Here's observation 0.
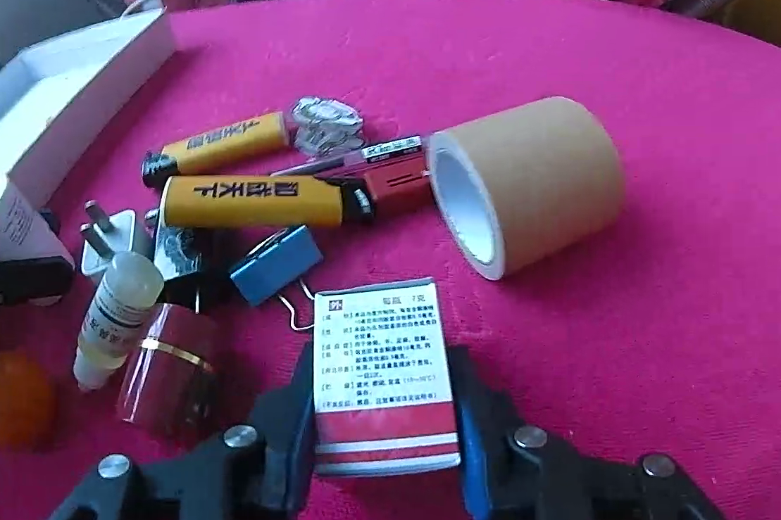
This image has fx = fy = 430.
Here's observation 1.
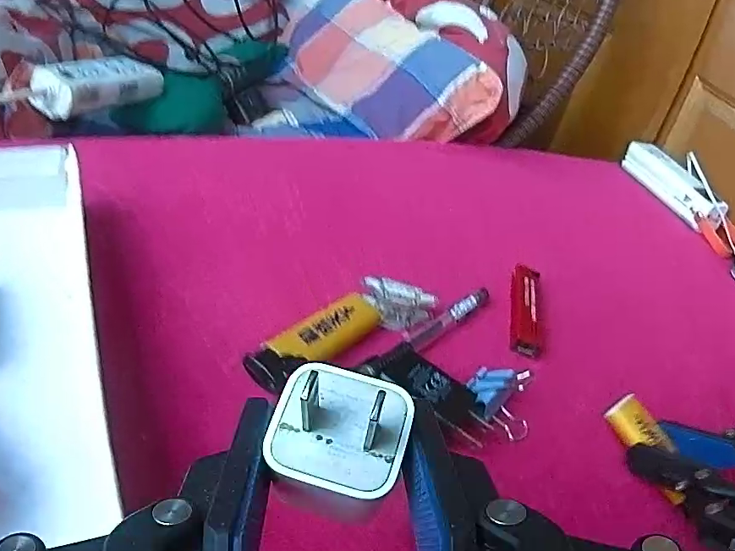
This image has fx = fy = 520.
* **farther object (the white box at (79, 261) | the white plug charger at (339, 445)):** the white box
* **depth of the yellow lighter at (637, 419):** 24.1 centimetres
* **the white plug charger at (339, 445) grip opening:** 2.7 centimetres
